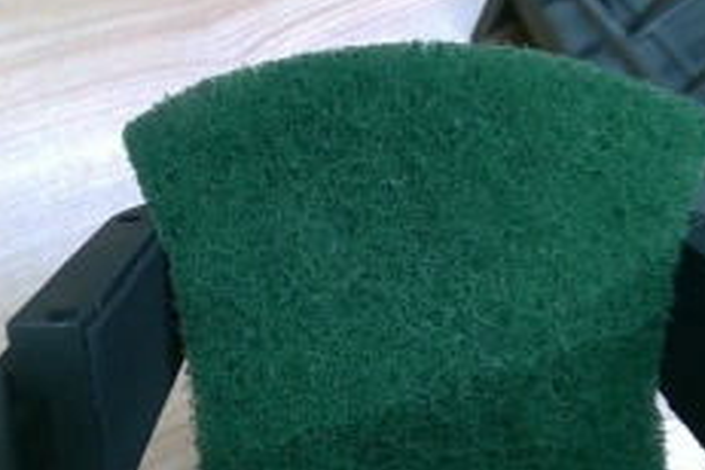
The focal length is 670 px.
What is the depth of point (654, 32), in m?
0.175
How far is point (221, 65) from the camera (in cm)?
21.3
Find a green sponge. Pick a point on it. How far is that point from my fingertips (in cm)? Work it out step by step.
Where the fingertips would meet: pixel (401, 249), depth ≈ 11.4 cm
Green sponge: pixel (419, 196), depth ≈ 7.0 cm
Ahead = object depth - fingertip depth = 7.0 - 11.4 = -4.4 cm
Right of the fingertips ≈ -0.2 cm
Down from the fingertips ≈ -0.8 cm
Distance = sqrt(ahead^2 + right^2 + down^2) = sqrt((-4.4)^2 + (-0.2)^2 + (-0.8)^2) = 4.5 cm
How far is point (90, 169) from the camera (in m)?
0.201
